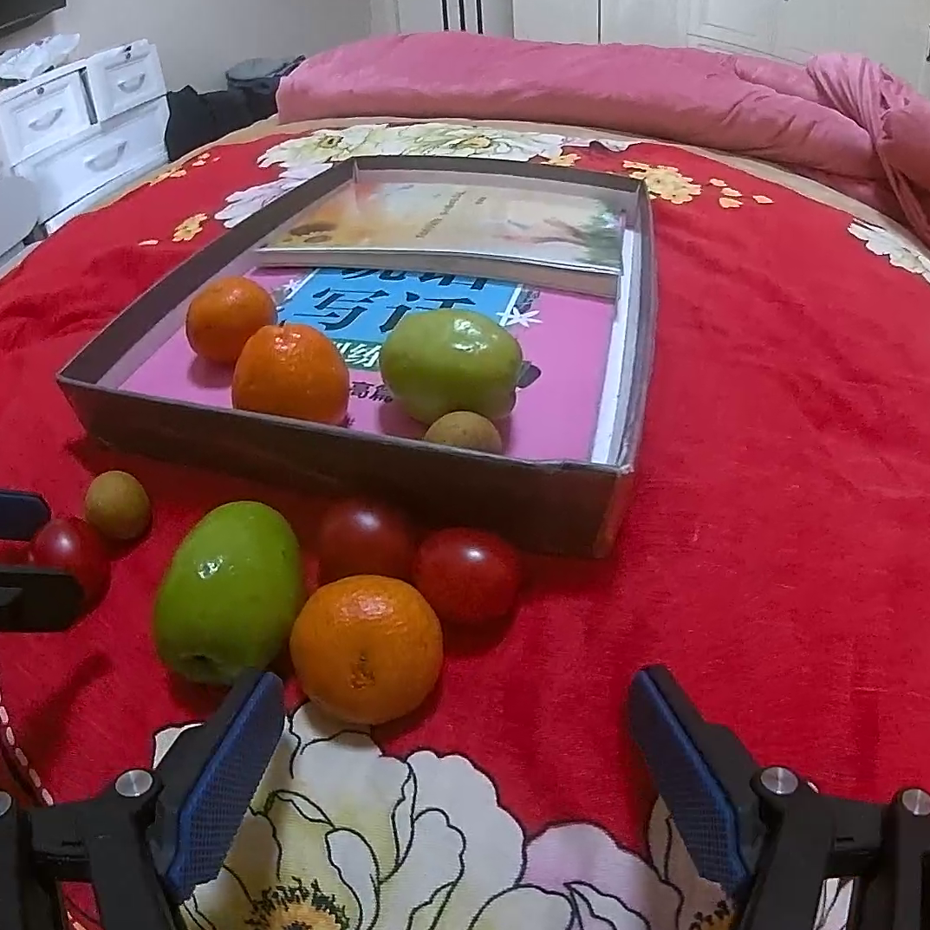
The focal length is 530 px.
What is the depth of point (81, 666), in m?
0.137
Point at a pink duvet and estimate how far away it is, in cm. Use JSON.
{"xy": [639, 97], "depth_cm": 48.7}
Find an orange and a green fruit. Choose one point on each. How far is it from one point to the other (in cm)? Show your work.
Orange: at (367, 649), depth ≈ 12.1 cm
Green fruit: at (229, 591), depth ≈ 12.4 cm
Gap in the image plane ≈ 3.8 cm
Depth gap = 12.4 − 12.1 = 0.3 cm
Distance = √(gap in the image plane² + depth gap²) = √(3.8² + 0.3²) = 3.8 cm
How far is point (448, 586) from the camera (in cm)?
13.7
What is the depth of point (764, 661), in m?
0.125
